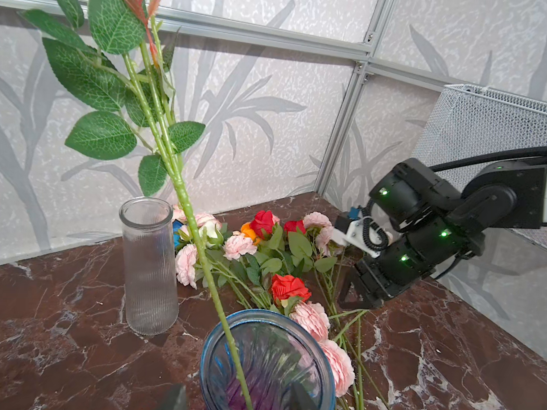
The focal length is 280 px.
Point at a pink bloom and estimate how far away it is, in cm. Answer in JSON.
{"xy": [341, 364], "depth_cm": 38.4}
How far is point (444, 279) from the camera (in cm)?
70.5
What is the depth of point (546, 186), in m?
0.262
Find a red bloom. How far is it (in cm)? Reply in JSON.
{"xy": [264, 220], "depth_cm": 58.8}
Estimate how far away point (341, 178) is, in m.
0.908
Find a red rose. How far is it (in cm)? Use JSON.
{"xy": [289, 287], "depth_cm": 50.3}
